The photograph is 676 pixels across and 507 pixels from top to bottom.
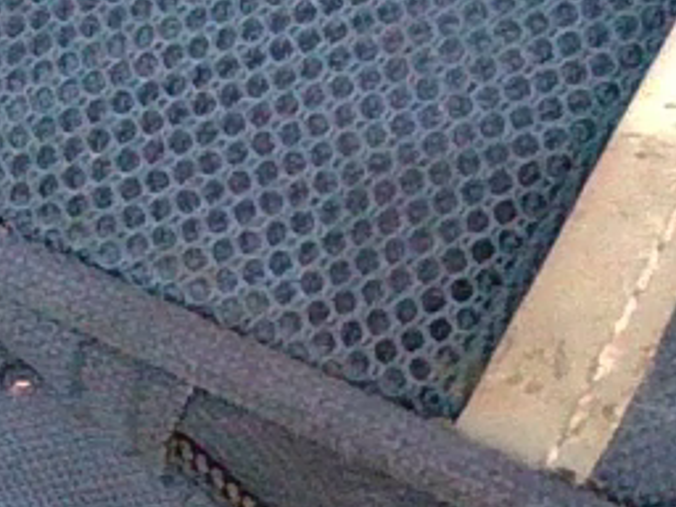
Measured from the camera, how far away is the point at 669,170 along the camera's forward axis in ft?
0.254

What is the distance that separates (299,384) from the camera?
76mm

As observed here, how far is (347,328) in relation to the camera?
0.257 feet

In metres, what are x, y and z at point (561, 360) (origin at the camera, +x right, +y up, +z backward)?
(0.016, -0.008, -0.076)

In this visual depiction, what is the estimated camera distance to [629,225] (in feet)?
0.253

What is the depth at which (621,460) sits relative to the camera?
73 mm

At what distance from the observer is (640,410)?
7.4cm

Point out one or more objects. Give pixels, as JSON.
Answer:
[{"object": "student bag", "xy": [238, 27]}]

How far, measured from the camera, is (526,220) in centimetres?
7.9

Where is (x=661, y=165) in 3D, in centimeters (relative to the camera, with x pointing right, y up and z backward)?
(2.4, 0.6, -7.8)

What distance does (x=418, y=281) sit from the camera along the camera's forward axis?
7.8 centimetres
